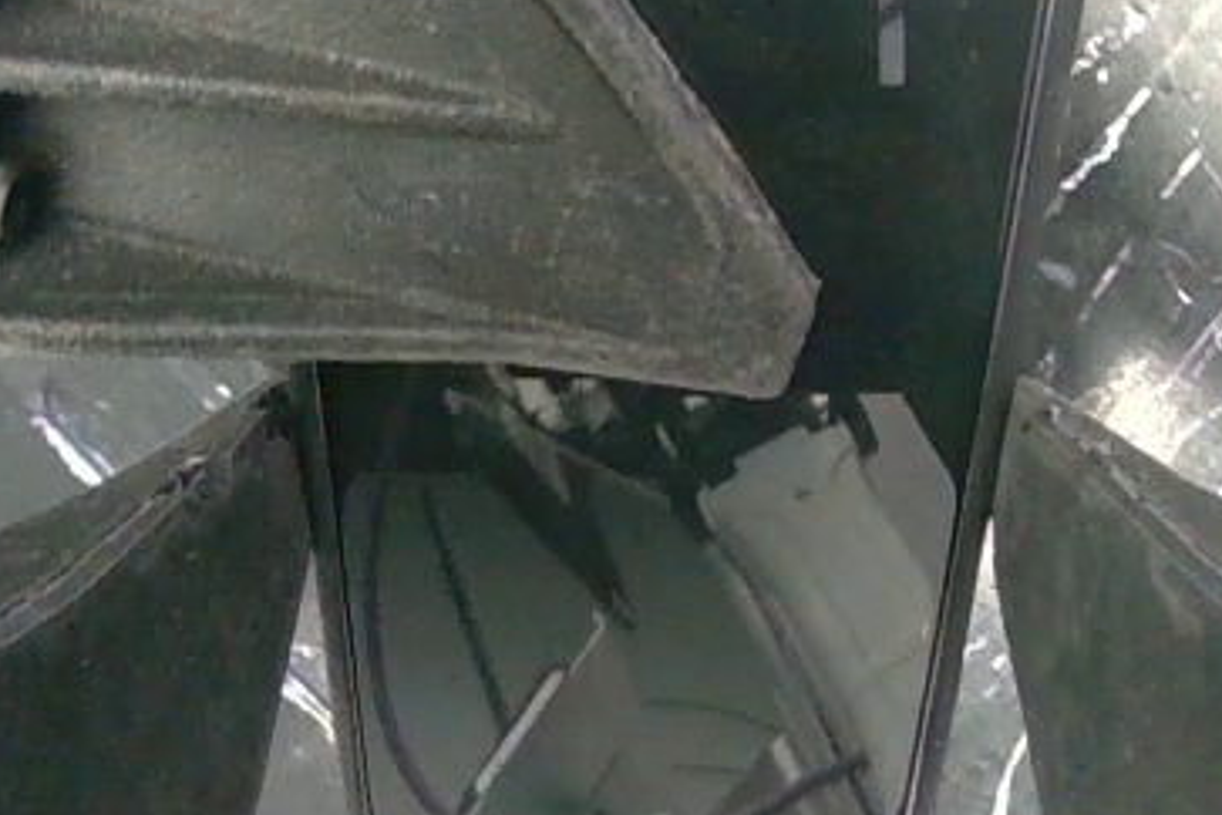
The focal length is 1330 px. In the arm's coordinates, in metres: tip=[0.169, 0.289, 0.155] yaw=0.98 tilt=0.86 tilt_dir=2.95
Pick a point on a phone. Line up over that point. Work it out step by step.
Phone: at (648, 631)
Going straight down, the gripper lands at: (655, 414)
Offset right in the image ≈ -0.001 m
Offset up in the image ≈ -0.026 m
Image right, in the arm's axes = (cos(yaw), sin(yaw)) = (cos(0.98), sin(0.98)) = (0.557, 0.830)
Image up, in the arm's axes = (-sin(yaw), cos(yaw)) = (-0.830, 0.557)
Move = offset right × image right + offset up × image up = -0.001 × (0.557, 0.830) + (-0.026) × (-0.830, 0.557) = (0.021, -0.015) m
Goal = tip + move = (0.169, 0.289) + (0.021, -0.015) = (0.190, 0.274) m
Length of the move = √(0.021² + (-0.015)²) = 0.026 m
Lined up before the move (within 0.02 m)? 0.026 ≥ 0.02, so no
